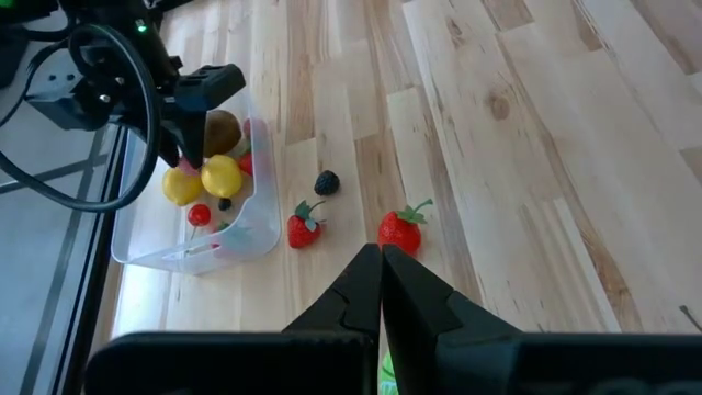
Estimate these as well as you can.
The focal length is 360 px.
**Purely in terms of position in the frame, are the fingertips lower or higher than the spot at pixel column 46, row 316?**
higher

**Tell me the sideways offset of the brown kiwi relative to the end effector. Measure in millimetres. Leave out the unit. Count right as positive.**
-157

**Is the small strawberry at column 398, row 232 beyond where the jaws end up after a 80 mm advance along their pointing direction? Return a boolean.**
true

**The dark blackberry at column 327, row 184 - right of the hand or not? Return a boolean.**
false

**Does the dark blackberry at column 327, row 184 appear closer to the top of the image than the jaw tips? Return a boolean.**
true

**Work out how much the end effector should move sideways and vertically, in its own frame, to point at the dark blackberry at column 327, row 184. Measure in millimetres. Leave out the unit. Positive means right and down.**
(-37, 50)

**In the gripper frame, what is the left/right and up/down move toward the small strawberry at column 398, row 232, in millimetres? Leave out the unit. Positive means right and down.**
(26, 68)

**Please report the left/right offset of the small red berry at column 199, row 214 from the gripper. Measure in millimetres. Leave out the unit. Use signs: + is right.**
-180

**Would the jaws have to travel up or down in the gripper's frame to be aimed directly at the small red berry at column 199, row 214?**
down

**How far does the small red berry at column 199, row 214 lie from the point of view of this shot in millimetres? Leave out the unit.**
386

